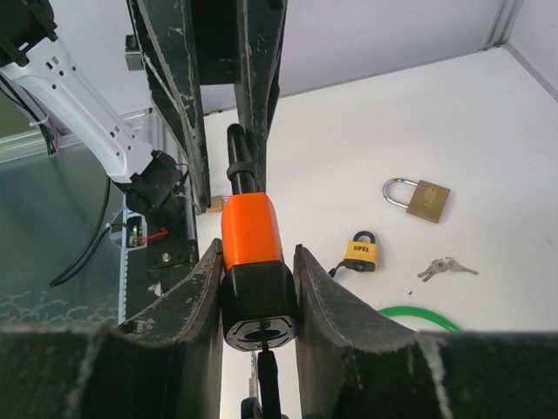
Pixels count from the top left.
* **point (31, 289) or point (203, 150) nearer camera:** Point (203, 150)
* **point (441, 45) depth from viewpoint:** 861 millimetres
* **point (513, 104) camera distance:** 725 millimetres
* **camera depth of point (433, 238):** 587 millimetres
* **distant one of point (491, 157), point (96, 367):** Point (491, 157)
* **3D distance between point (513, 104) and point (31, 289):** 931 millimetres
